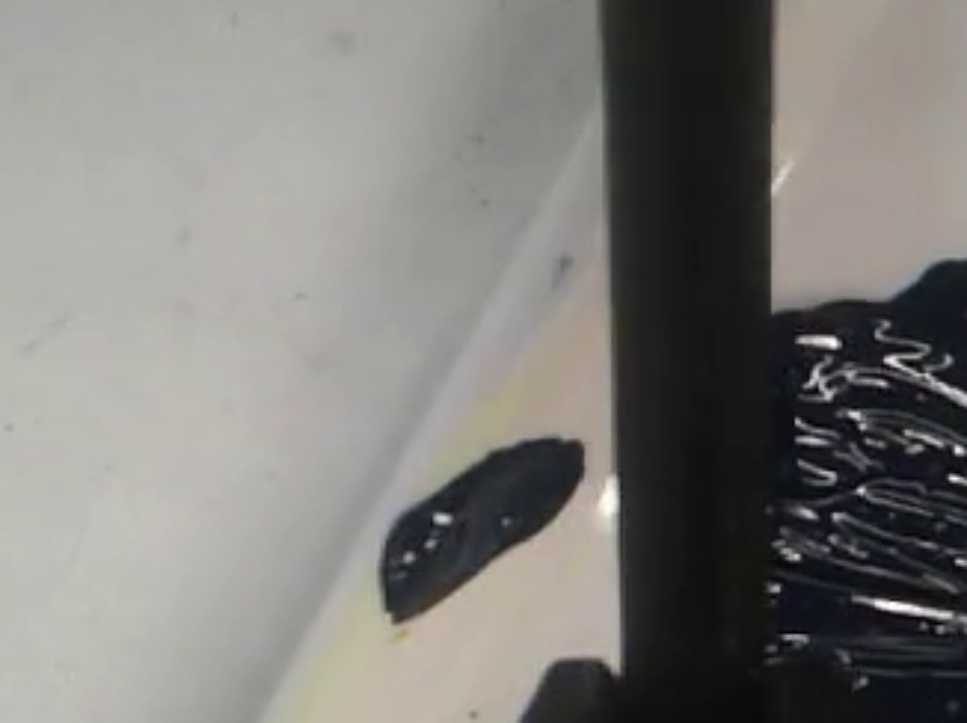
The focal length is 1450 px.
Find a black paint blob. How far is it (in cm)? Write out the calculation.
Pixel: (514, 490)
Edge pixels: (381, 586), (579, 446)
Span in pixels = √((579 - 381)² + (586 - 446)²) = 242 px
True span ≈ 2.5 cm
Depth = focal length · true span / span in pixels = 1450 · 2.5 / 242 = 15.0 cm
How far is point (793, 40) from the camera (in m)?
0.14
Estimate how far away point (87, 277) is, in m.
0.15
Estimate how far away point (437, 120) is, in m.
0.14
